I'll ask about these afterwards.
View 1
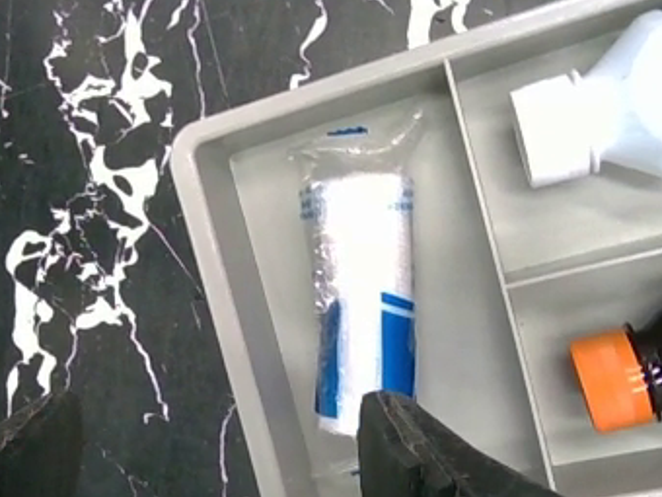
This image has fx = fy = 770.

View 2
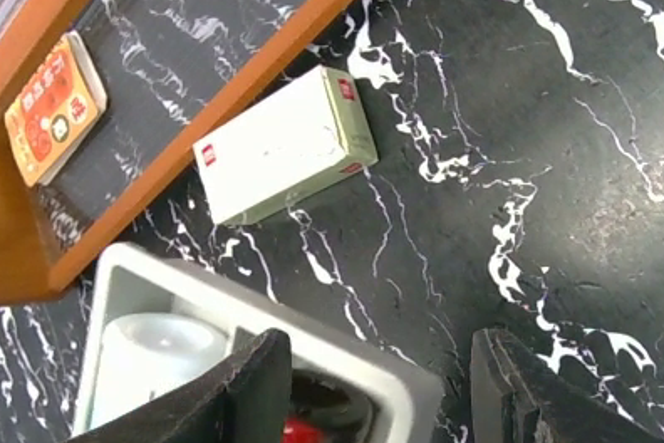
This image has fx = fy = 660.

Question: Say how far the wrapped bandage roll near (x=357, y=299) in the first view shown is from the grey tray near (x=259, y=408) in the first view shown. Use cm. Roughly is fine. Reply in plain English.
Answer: The distance separating the wrapped bandage roll near (x=357, y=299) in the first view shown and the grey tray near (x=259, y=408) in the first view shown is roughly 5 centimetres.

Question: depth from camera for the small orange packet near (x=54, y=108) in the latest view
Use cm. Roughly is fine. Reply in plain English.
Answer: Along the camera's viewing axis, the small orange packet near (x=54, y=108) in the latest view is 51 centimetres out.

